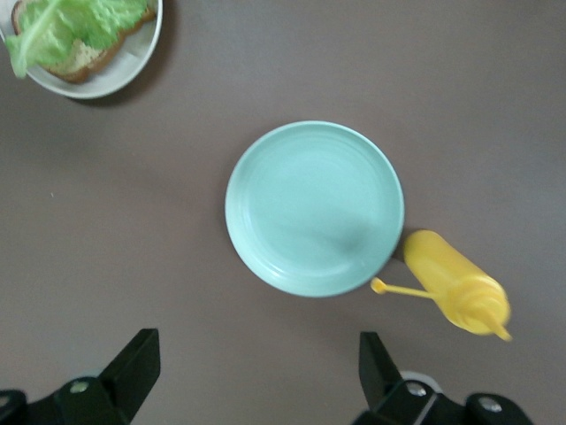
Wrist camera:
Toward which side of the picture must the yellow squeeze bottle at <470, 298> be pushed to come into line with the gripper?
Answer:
left
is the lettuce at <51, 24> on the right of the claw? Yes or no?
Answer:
no
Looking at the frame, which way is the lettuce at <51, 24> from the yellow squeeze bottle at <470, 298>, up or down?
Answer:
up
